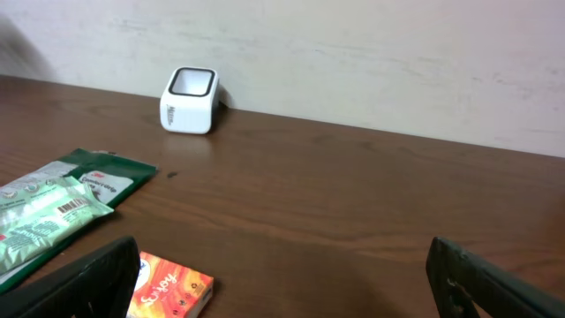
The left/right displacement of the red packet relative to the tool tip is eighty-three millimetres left.
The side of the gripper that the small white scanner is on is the left.
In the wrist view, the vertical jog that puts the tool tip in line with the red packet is one hundred thirteen millimetres down.
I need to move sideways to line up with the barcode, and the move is two hundred nine millimetres left.
